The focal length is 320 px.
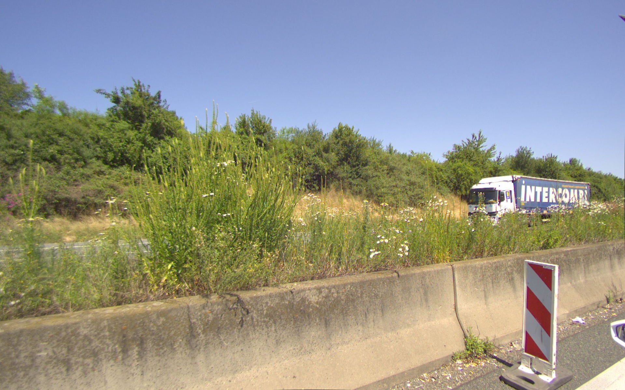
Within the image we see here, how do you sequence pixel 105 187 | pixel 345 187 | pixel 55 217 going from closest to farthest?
pixel 55 217 → pixel 105 187 → pixel 345 187

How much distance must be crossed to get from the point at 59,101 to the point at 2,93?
12.3 ft

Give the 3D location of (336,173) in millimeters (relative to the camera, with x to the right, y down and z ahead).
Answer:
(2274, -2450, 34168)

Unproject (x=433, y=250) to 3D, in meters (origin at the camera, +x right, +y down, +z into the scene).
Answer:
(1.49, 0.64, 4.01)

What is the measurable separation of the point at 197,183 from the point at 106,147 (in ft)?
81.9

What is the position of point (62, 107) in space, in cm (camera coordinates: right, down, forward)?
(-1922, -661, 2439)

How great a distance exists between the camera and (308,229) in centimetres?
356

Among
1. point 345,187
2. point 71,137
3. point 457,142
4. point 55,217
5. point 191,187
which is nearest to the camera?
point 191,187

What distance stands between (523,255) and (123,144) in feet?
84.2

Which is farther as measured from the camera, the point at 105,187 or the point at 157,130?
the point at 157,130

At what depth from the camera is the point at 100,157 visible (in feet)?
75.9

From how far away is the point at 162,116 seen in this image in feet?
85.2

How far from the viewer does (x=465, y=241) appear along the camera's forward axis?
14.0 ft

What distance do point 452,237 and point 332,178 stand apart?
29.4 m

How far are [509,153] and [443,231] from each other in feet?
202

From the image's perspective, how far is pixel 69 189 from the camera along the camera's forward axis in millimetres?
19253

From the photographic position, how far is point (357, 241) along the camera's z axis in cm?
366

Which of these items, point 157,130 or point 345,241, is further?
point 157,130

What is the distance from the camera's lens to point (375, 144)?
126ft

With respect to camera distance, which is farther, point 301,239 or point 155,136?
point 155,136

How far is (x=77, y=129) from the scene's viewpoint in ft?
74.5

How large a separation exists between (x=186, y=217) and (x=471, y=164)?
1854 inches

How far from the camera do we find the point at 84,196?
19.4 meters
